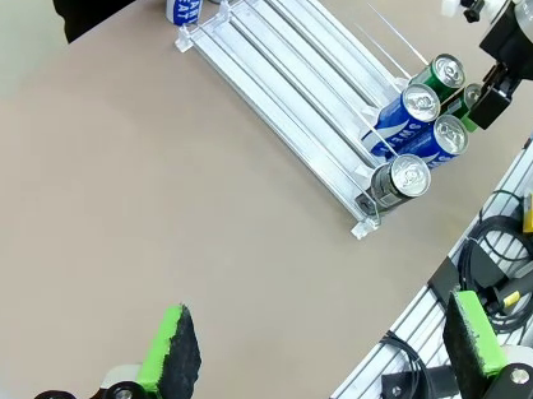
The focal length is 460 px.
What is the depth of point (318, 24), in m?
0.697
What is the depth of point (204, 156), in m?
0.600
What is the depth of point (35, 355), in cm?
48.0
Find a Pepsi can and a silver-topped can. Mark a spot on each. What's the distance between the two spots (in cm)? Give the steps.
Pepsi can: pixel (411, 112), depth ≈ 53.0 cm
Silver-topped can: pixel (401, 181), depth ≈ 52.1 cm
Difference in the image plane ≈ 8.3 cm
Depth difference = 53.0 - 52.1 = 0.9 cm
Straight-line distance = sqrt(difference in the image plane^2 + depth difference^2) = sqrt(8.3^2 + 0.9^2) = 8.3 cm
